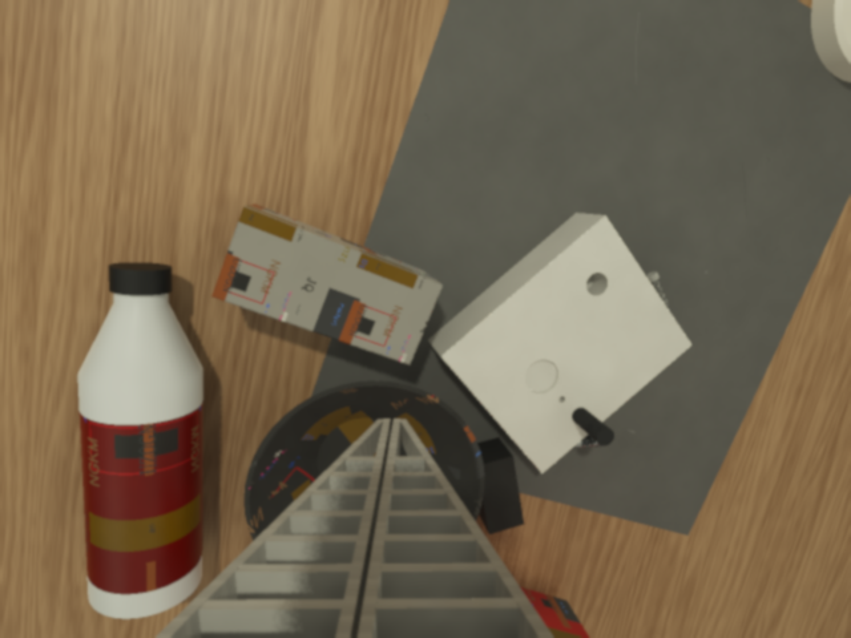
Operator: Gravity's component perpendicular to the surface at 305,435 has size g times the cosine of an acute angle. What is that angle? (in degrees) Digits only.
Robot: 48
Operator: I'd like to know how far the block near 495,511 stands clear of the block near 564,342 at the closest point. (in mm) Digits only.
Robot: 7
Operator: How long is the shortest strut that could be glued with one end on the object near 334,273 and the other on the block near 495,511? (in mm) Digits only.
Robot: 94
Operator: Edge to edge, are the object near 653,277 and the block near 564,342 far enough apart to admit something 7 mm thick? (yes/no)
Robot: Yes.
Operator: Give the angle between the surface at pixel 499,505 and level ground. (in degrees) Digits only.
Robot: 0
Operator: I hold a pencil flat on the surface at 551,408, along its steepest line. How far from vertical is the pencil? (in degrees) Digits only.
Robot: 89
